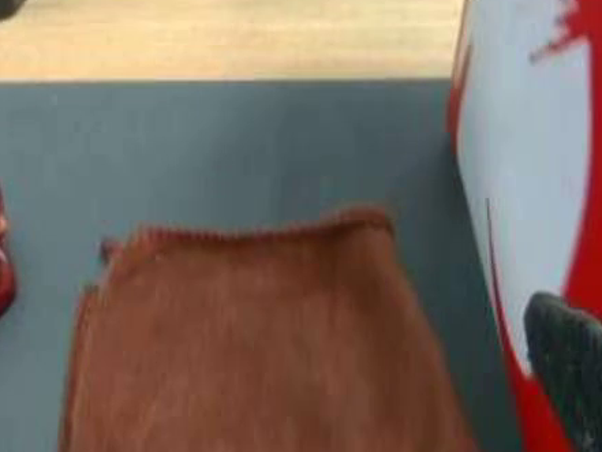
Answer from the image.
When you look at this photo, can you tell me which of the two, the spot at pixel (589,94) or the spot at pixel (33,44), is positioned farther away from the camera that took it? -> spot at pixel (33,44)
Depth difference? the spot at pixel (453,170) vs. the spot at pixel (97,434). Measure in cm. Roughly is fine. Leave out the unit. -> 18
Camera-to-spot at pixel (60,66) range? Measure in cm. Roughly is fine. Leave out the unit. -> 51
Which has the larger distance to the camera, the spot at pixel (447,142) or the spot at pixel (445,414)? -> spot at pixel (447,142)
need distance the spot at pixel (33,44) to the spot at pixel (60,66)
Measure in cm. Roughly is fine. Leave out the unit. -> 6
